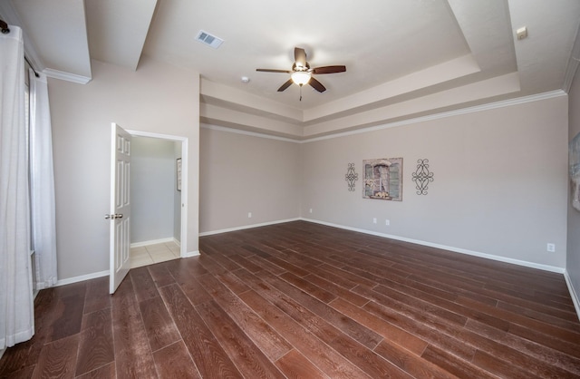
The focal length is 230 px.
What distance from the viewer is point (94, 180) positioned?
318 centimetres

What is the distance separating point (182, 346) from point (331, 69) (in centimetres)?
350

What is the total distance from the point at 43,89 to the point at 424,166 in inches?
245

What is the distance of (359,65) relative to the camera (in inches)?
144

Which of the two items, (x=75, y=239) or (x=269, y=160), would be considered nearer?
(x=75, y=239)

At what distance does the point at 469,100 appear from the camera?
383 cm

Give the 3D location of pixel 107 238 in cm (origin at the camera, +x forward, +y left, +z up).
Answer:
(328, 262, -71)

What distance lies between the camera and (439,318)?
231cm

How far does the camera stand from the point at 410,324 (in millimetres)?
2217

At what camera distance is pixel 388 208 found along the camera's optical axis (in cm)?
540

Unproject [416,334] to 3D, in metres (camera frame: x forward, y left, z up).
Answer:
(2.07, -1.15, -1.31)

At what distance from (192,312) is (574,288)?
4.39 m

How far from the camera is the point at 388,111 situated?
4.89 meters

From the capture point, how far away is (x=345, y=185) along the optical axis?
20.7ft

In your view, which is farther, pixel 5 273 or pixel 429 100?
pixel 429 100

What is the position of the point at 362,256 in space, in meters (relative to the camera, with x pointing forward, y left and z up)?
(4.16, -1.32, -1.22)

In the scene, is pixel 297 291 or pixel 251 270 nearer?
pixel 297 291

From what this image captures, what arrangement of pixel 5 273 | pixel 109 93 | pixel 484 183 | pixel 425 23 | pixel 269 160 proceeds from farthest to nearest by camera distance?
pixel 269 160 → pixel 484 183 → pixel 109 93 → pixel 425 23 → pixel 5 273

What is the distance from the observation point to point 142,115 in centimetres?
349

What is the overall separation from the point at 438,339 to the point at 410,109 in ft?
13.2

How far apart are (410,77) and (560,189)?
9.32 feet

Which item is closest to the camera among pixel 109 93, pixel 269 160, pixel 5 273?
pixel 5 273

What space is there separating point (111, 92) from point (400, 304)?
15.4 ft
